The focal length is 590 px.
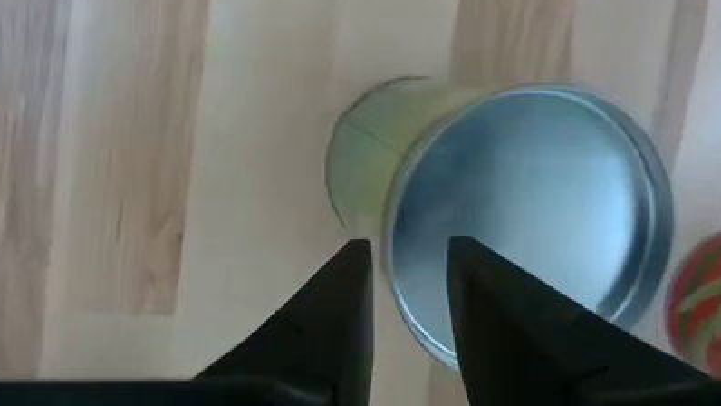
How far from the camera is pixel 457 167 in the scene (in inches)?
5.21

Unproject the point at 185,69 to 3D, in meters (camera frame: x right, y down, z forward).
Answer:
(-0.059, -0.045, 0.195)

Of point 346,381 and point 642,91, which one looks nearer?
point 346,381

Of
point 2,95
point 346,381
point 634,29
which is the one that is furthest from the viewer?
point 634,29

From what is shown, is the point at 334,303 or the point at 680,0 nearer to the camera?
the point at 334,303

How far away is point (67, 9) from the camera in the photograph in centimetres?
18.3

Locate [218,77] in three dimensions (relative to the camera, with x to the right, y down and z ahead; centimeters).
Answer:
(-4.9, -4.3, 19.8)

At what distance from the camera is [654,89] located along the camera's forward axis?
236mm

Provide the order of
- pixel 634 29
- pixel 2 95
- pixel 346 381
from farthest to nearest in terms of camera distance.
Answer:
pixel 634 29, pixel 2 95, pixel 346 381

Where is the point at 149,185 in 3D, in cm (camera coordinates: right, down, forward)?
(-7.2, -0.6, 20.1)

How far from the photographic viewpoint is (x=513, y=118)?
13.1 centimetres

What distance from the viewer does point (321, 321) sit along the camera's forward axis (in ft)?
0.237

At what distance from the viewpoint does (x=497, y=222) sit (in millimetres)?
136

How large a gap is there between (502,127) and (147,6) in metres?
0.126

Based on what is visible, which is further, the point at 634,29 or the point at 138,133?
the point at 634,29

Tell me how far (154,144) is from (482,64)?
122 millimetres

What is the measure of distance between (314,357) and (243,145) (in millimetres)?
150

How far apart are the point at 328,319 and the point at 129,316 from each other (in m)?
0.159

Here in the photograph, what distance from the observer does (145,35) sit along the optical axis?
0.190 m

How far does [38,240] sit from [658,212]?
189mm

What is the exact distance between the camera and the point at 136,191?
7.88 inches

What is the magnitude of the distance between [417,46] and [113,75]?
0.105 metres

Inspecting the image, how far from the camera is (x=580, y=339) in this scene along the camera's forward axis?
0.068 meters
